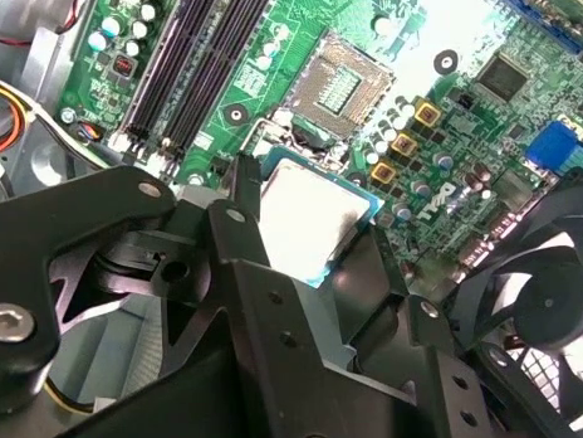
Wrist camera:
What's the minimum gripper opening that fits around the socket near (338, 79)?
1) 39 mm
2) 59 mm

1) 39 mm

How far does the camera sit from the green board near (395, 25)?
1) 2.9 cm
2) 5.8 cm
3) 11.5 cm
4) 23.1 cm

4) 23.1 cm

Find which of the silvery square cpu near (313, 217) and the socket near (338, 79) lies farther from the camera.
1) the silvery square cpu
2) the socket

2) the socket

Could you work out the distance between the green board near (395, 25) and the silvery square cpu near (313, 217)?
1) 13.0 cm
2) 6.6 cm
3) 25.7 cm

1) 13.0 cm

